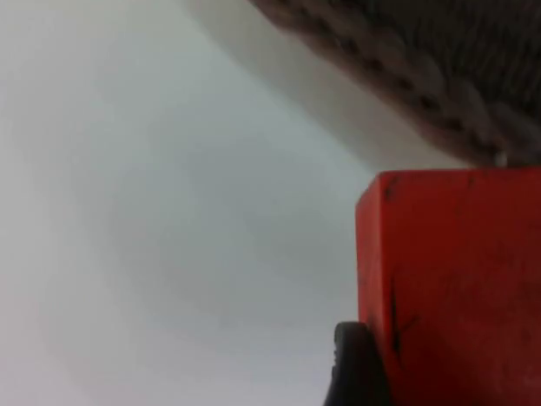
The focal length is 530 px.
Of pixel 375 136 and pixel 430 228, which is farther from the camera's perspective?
pixel 375 136

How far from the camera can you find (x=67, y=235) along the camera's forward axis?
0.284 metres

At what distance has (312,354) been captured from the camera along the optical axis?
25.6 centimetres

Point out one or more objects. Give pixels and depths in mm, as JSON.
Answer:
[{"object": "red cube", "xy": [462, 282], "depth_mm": 98}]

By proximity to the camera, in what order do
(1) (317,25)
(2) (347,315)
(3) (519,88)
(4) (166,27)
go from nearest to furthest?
(1) (317,25) < (3) (519,88) < (2) (347,315) < (4) (166,27)

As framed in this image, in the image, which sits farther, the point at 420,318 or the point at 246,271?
the point at 246,271

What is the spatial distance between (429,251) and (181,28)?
0.216 m

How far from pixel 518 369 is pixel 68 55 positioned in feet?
0.884

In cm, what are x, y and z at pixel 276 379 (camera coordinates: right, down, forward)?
(0.3, 8.6, 25.9)

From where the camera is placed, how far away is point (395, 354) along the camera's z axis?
0.097m

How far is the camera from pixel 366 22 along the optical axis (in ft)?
0.783

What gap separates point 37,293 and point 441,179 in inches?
9.62

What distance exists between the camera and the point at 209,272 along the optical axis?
268 mm

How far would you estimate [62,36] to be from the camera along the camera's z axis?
28.9cm

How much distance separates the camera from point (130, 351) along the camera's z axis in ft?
0.897

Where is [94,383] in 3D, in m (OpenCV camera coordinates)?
(-0.091, 0.094, 0.276)

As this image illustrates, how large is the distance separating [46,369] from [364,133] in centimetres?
20.4

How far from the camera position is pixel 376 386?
87 mm
